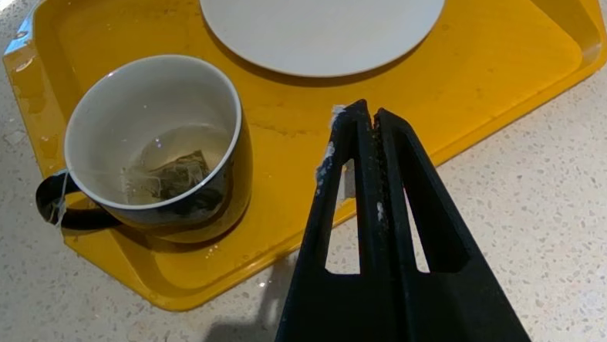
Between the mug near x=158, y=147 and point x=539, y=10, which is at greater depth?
Point x=539, y=10
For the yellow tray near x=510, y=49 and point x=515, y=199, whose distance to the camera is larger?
The yellow tray near x=510, y=49
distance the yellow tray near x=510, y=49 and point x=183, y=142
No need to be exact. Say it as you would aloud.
Two hundred sixty-one millimetres
